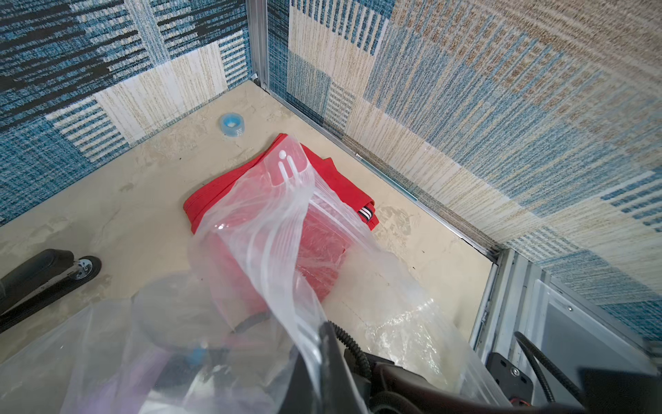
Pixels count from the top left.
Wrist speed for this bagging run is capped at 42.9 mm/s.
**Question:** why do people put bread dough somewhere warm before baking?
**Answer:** Warmth makes the yeast more active, so the dough rises faster.

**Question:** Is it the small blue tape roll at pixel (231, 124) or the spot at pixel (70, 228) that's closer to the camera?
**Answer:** The spot at pixel (70, 228) is closer.

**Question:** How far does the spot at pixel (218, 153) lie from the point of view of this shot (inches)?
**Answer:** Close to 19.6 inches.

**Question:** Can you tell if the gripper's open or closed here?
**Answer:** Not for sure, the plastic covers the gripper tips.

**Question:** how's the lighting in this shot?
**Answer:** Bright enough, with some glare on the plastic

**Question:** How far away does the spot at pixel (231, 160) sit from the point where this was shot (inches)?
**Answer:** 19.5 inches.

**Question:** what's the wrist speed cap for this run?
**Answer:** 42.9 mm/s

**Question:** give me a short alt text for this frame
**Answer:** Clear plastic bag and red fabric on a pale table

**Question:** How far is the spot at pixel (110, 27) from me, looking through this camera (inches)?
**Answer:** Approximately 14.0 inches.

